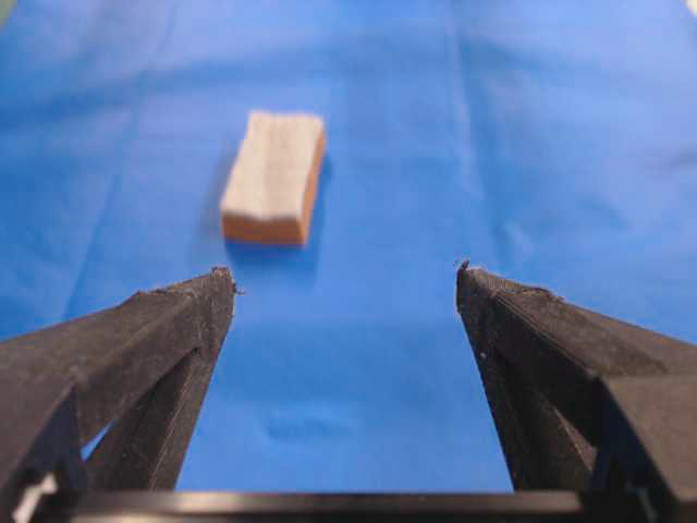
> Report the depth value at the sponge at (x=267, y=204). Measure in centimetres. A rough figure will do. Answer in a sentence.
From the viewpoint of this photo, the sponge at (x=267, y=204) is 45 centimetres away.
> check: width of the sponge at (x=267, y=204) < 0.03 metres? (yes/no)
no
